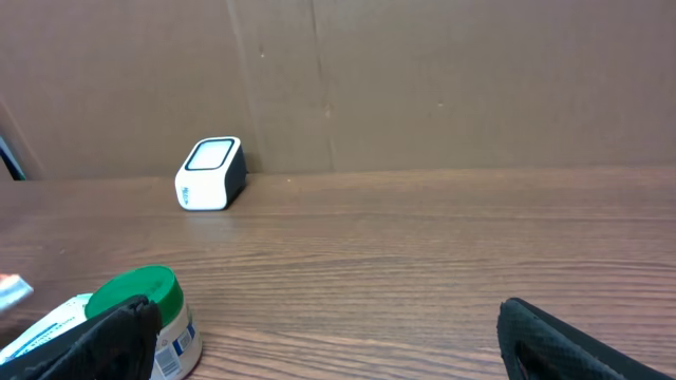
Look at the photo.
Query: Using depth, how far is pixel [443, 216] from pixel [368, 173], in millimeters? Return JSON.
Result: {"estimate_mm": 197}
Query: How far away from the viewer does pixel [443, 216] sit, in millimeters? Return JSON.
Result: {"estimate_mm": 468}
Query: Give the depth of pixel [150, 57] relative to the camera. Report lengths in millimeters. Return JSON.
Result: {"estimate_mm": 640}
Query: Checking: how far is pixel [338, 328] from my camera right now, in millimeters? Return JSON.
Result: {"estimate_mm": 318}
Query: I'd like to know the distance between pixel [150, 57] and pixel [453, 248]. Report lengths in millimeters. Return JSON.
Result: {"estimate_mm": 628}
